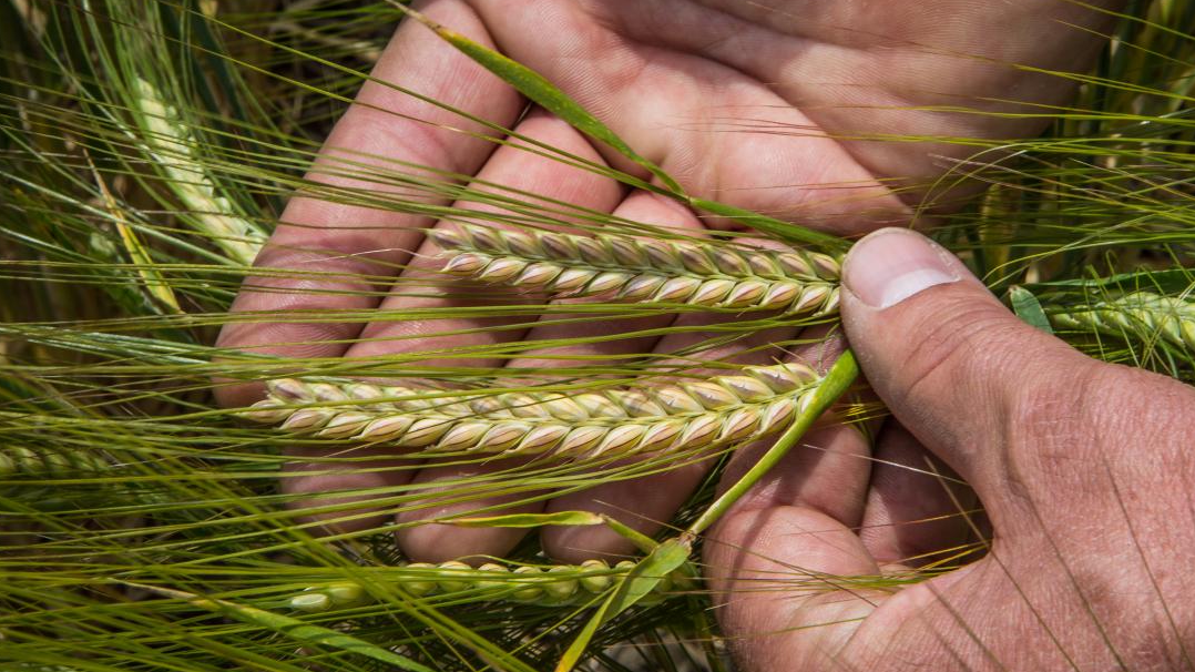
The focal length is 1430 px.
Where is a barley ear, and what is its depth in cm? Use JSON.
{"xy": [643, 270], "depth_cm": 22.3}
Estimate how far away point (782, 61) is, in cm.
25.3
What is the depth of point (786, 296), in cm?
22.6
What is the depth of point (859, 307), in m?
0.220
